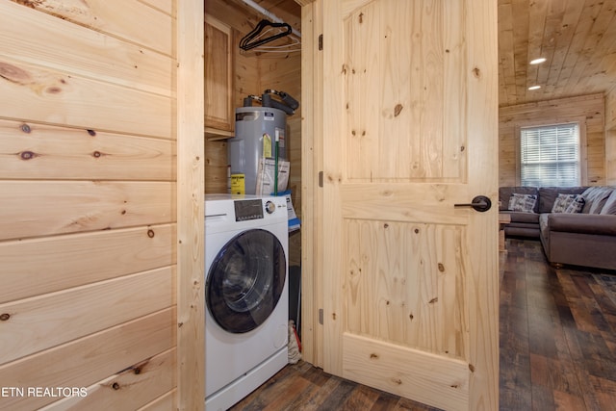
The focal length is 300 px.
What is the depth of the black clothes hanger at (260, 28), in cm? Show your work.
Edges: (238, 47), (291, 26)
Actual span ≈ 41.3 cm
Apparent span = √((291 - 238)² + (47 - 26)²) = 57 px
Depth = focal length · actual span / apparent span = 300 · 41.3 / 57 = 217.4 cm
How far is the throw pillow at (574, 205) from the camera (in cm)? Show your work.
Edges: (581, 194), (565, 211)
Actual span ≈ 36.7 cm
Apparent span = √((581 - 565)² + (211 - 194)²) = 23 px
Depth = focal length · actual span / apparent span = 300 · 36.7 / 23 = 478.7 cm
